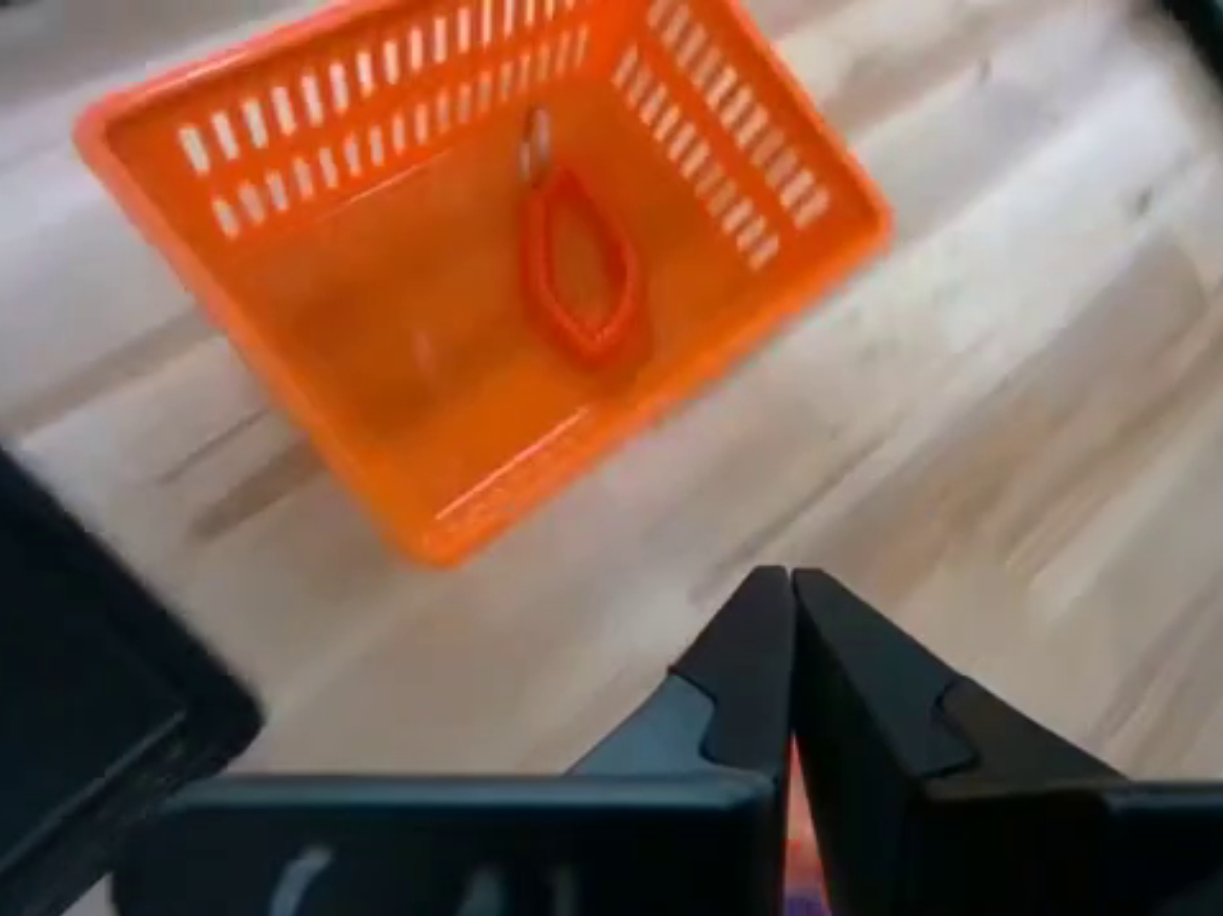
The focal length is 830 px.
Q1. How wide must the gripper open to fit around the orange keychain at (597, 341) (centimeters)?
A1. 3.2 cm

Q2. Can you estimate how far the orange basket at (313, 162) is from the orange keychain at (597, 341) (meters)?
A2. 0.085 m

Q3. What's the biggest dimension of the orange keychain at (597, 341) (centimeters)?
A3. 6.8 cm

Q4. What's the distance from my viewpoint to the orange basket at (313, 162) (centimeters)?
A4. 21.0 cm

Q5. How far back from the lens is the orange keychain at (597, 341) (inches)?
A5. 9.5 in

